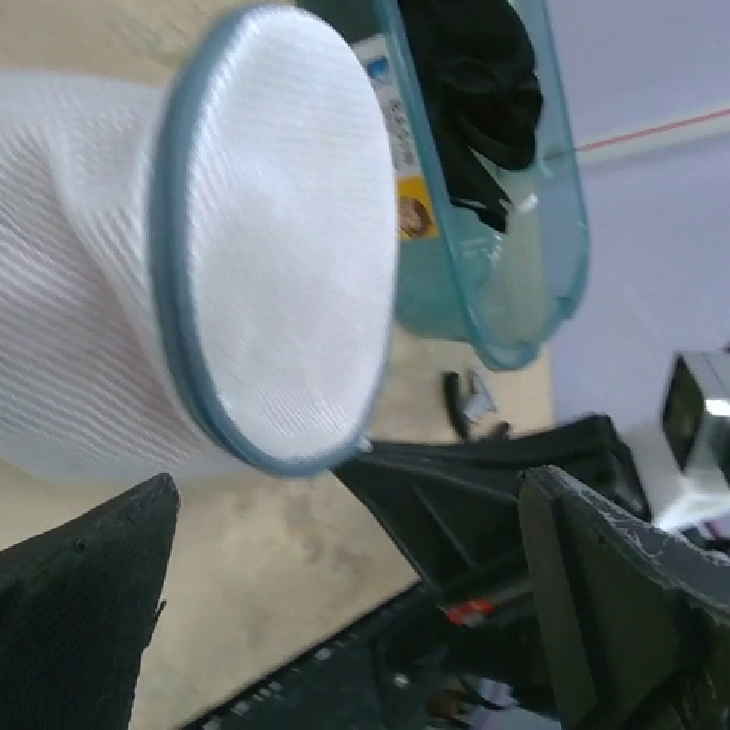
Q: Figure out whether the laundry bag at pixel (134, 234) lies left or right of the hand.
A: Should be left.
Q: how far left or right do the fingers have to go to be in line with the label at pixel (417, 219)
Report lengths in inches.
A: About 0.9 inches to the right, I think.
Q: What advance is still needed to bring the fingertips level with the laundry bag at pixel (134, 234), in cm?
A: Approx. 5.5 centimetres.
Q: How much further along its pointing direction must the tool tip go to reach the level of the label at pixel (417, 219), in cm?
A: Roughly 27.8 centimetres ahead of the tips.
